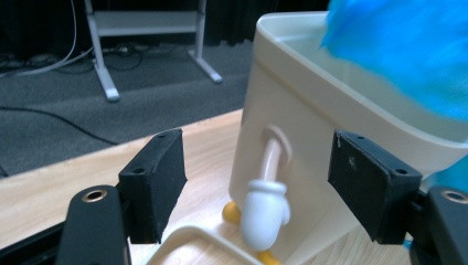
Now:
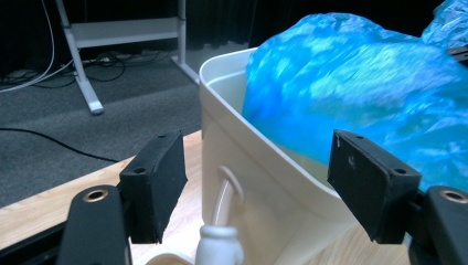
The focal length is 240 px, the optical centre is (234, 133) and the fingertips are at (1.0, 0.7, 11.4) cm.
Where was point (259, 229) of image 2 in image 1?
[305, 192]
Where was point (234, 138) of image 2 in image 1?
[292, 90]
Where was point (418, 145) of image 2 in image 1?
out of view
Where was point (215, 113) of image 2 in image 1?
[276, 67]
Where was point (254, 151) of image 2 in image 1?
[317, 100]
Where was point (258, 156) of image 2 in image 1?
[322, 104]
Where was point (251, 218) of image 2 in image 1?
[296, 179]
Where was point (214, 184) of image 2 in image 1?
[255, 148]
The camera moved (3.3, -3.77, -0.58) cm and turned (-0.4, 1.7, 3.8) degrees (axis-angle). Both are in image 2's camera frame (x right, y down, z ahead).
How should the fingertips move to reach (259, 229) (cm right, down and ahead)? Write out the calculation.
Same point in image 1: (305, 192)
Lens distortion: small
Corrected for the turn = (305, 192) rotated by (0.4, -1.7, -3.8) degrees = (301, 185)
Shift in y = 185 - 229 = -44 px
Pixels from centre = 185 - 133 = 52 px
Depth = (focal length · move down - pixels from centre · move ahead) / shift = (240 · (-3.77) - 52 · (-0.58)) / (-44) = (-904.8 - (-30.16)) / (-44) = -874.64 / (-44) = 19.9 cm
Right of the camera = (x - centre x) · depth / focal length = (259 - 234) · 19.9 / 240 = 2.1 cm
Down from the camera = (y - centre y) · depth / focal length = (229 - 133) · 19.9 / 240 = 8.0 cm
From the fingertips = (right, down, depth) - fingertips = (2.1, 8.0, 19.9) - (1.0, 0.7, 11.4) = (1.1, 7.3, 8.5) cm
Between the fingers? no
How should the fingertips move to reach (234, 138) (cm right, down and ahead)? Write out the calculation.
Same point in image 1: (292, 90)
Lens distortion: small
Corrected for the turn = (292, 90) rotated by (0.4, -1.7, -3.8) degrees = (282, 85)
Shift in y = 85 - 138 = -53 px
Pixels from centre = 85 - 133 = -48 px
Depth = (focal length · move down - pixels from centre · move ahead) / shift = (240 · (-3.77) - (-48) · (-0.58)) / (-53) = (-904.8 - 27.84) / (-53) = -932.64 / (-53) = 17.6 cm
Right of the camera = (x - centre x) · depth / focal length = (234 - 234) · 17.6 / 240 = 0.0 cm
Down from the camera = (y - centre y) · depth / focal length = (138 - 133) · 17.6 / 240 = 0.4 cm
From the fingertips = (right, down, depth) - fingertips = (0.0, 0.4, 17.6) - (1.0, 0.7, 11.4) = (-1.0, -0.3, 6.2) cm
Between the fingers? no
